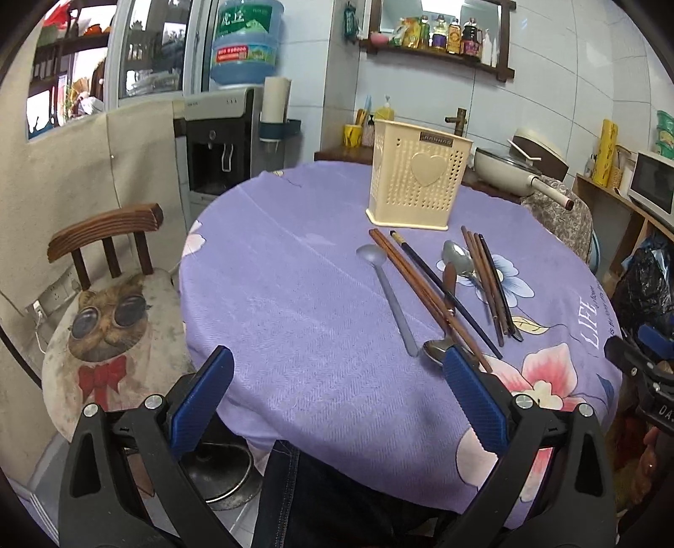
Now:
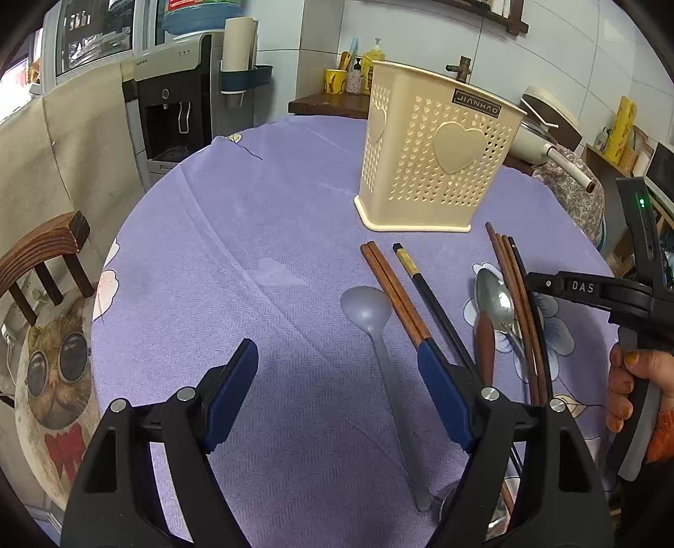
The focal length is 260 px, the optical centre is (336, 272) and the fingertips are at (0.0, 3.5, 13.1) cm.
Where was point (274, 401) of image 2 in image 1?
[316, 288]
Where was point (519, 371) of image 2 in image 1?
[480, 296]
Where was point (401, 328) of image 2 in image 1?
[393, 266]
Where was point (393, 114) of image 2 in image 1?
[385, 150]
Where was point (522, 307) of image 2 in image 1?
[483, 267]
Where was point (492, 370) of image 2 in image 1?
[454, 290]
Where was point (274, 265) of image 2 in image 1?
[315, 236]
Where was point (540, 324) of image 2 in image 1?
[498, 277]
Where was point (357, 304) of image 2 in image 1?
[366, 252]
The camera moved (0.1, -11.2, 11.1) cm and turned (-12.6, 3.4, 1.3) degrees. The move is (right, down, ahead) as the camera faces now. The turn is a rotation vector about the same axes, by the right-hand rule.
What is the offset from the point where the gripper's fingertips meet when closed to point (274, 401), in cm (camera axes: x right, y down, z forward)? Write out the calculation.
Match in image 1: (316, 288)
Lens distortion: too large to triangulate
Depth ~ 13.2 cm
Right of the camera ~ -3.6 cm
Down from the camera ~ 7.3 cm
Offset = (right, down, depth) - fingertips = (-3.6, 7.3, 13.2) - (0.0, 3.5, 13.1) = (-3.6, 3.8, 0.1) cm
Between the fingers? no
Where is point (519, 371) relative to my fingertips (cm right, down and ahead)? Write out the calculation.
Match in image 1: (480, 296)
Lens distortion: too large to triangulate
Depth ~ 15.5 cm
Right of the camera ~ 14.3 cm
Down from the camera ~ 7.7 cm
Offset = (right, down, depth) - fingertips = (14.3, 7.7, 15.5) - (0.0, 3.5, 13.1) = (14.3, 4.2, 2.4) cm
Between the fingers? no
